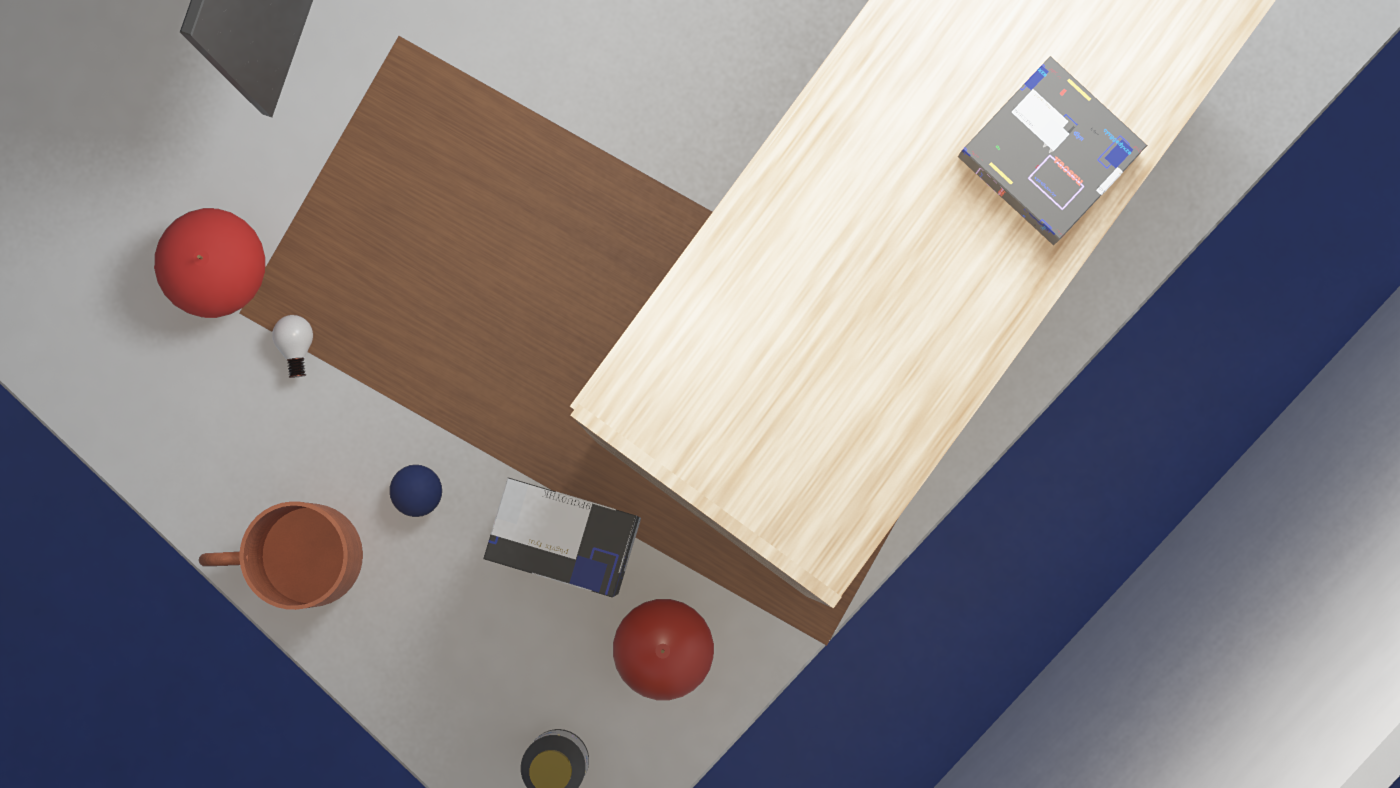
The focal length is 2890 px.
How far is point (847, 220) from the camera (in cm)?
176.1
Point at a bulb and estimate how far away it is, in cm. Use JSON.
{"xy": [293, 342], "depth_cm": 217.6}
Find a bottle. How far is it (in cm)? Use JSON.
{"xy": [555, 761], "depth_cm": 207.2}
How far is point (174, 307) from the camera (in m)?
2.207
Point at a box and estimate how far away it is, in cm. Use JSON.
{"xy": [562, 538], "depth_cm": 203.9}
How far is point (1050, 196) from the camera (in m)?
1.730
